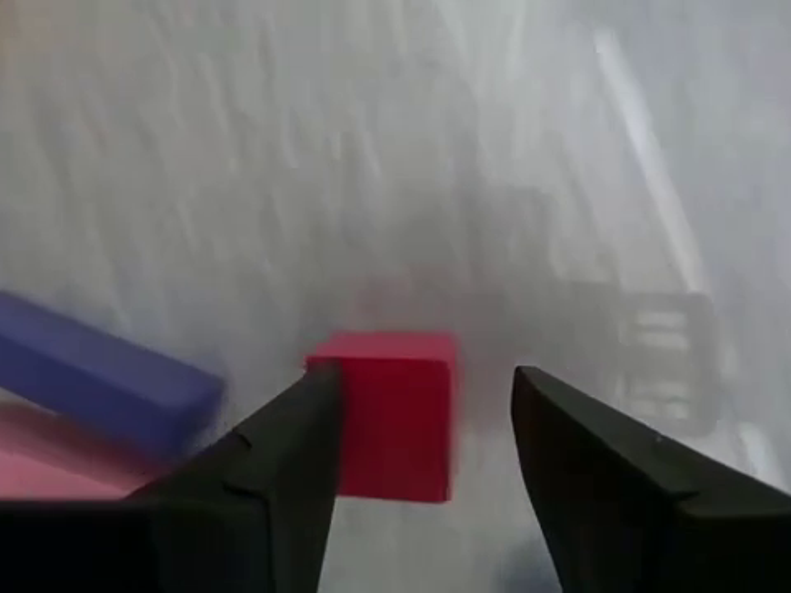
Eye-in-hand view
If the arms must not cross, with one working from the image's left and the other from its right, which object goes to the left arm, the small red block @ 399,364 or the pink bar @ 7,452?
The pink bar.
Asked which side of the small red block @ 399,364 the pink bar is on, which answer would be the truth, left or right?
Left.
